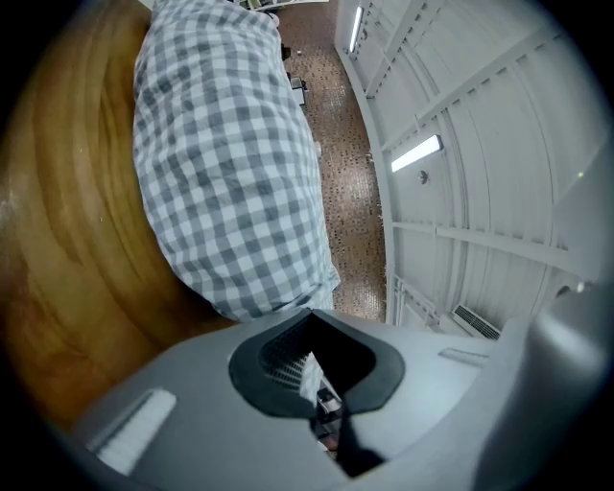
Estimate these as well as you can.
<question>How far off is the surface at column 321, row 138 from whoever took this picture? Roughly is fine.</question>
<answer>262 cm</answer>
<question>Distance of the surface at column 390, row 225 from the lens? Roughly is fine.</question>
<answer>299 cm</answer>
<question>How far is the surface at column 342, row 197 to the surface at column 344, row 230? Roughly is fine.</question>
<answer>71 cm</answer>
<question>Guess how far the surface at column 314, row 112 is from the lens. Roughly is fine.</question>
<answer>247 cm</answer>
